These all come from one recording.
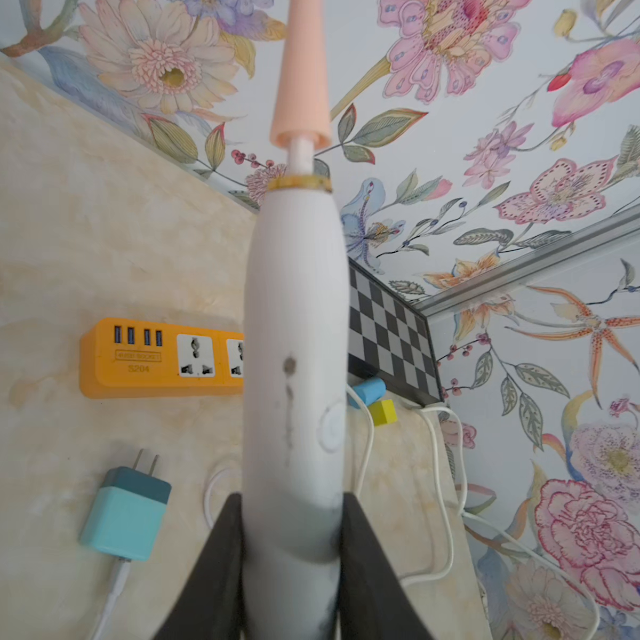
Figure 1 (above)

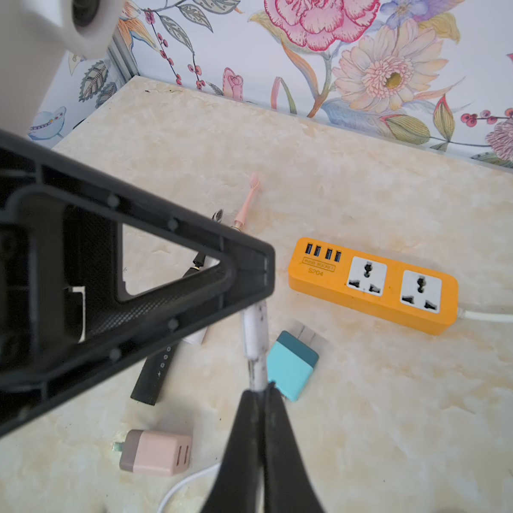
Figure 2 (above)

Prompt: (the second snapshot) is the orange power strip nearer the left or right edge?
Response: Right

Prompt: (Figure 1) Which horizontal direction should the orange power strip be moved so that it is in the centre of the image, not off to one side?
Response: Right

